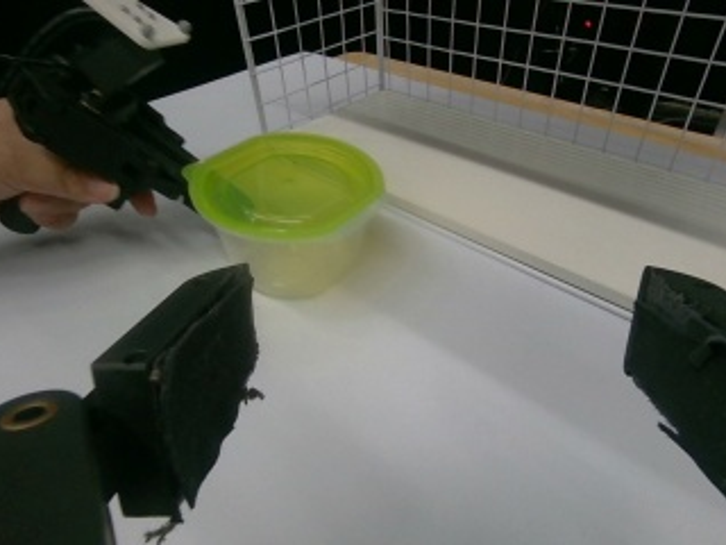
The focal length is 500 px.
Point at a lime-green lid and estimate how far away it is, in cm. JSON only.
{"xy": [286, 194], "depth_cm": 33.2}
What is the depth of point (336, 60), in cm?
63.0
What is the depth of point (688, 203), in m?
0.337
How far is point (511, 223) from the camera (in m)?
0.323
